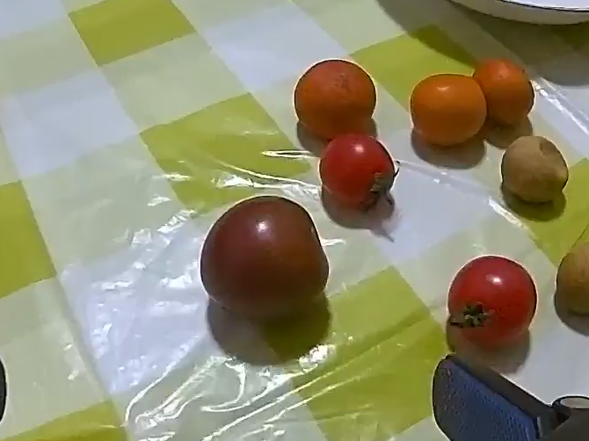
> In a left-right flipped copy of this picture, which side would the small red tomato near <489, 294> be on relative to the dark red round fruit near <265, 267>, right or left?
Left
> Panning which way, left or right, would be sensible if you want the green-and-white checked cloth near <16, 168> centred in the shot?
Left
> Which way, right or left in the image, would the small red tomato near <489, 294> be shoved if the dark red round fruit near <265, 267> were pushed straight into it?
Right
